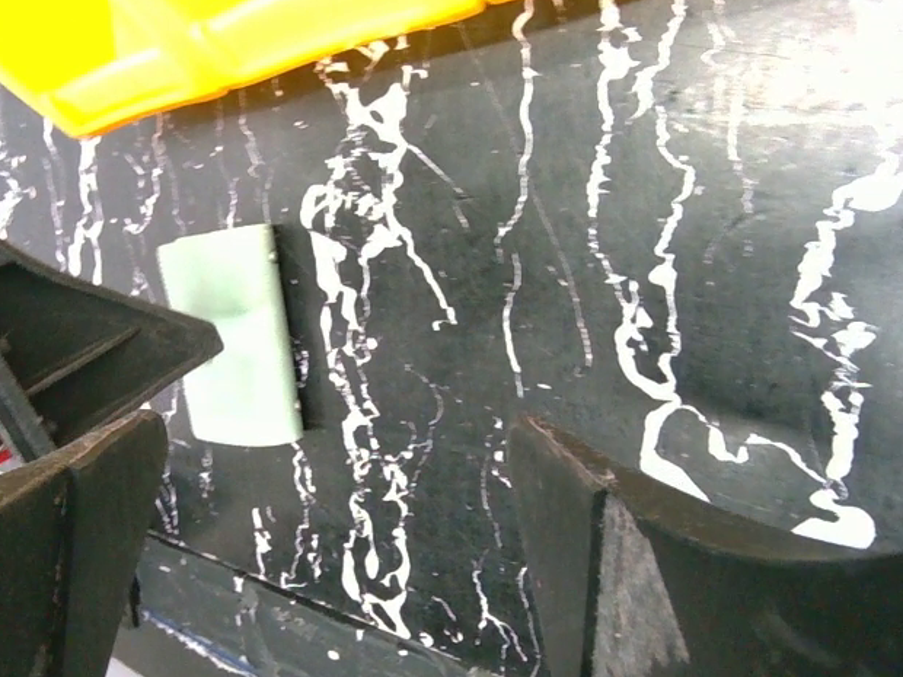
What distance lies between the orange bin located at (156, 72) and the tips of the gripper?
197 millimeters.
